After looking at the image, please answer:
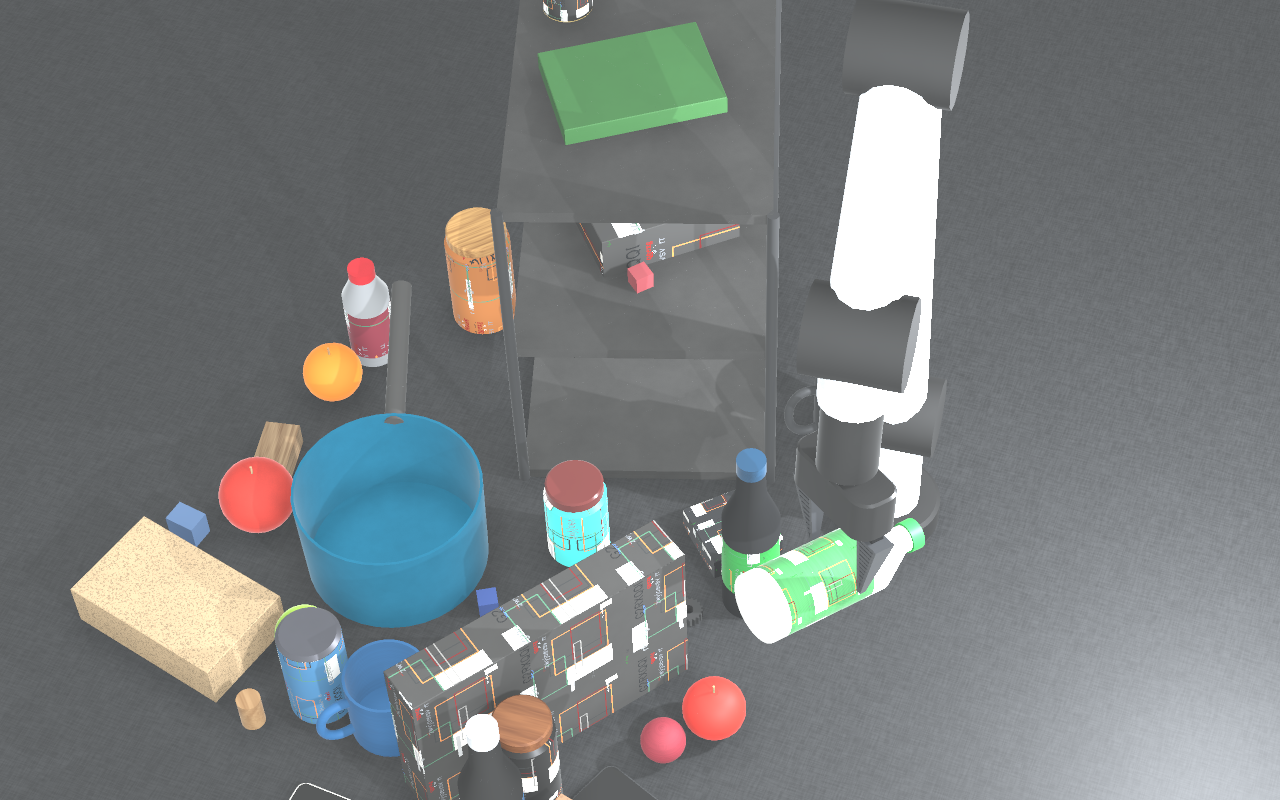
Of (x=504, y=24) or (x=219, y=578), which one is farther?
(x=504, y=24)

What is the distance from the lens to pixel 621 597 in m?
2.40

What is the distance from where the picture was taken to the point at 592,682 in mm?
2469

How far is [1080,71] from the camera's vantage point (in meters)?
3.12

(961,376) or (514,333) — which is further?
(961,376)

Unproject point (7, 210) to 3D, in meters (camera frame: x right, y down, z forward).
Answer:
(-0.767, -0.230, 3.022)

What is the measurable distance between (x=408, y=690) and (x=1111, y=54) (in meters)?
1.35

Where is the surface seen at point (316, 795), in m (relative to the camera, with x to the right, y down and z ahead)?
(-0.321, 0.393, 2.474)

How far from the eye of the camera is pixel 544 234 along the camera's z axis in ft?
8.77

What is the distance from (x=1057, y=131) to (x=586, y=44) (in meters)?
0.77

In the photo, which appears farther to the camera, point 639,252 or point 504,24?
point 504,24

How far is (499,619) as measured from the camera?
2.37 m

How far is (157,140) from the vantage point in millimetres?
3092

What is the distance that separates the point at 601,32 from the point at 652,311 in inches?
11.55

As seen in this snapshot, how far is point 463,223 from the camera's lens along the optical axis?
9.135ft

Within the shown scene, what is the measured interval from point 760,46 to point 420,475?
597 mm

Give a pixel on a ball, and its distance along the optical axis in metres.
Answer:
[663, 740], 2.462 metres

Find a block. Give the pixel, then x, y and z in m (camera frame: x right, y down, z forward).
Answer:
[188, 523], at (-0.484, 0.132, 2.668)

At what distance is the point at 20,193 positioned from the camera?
9.972 ft
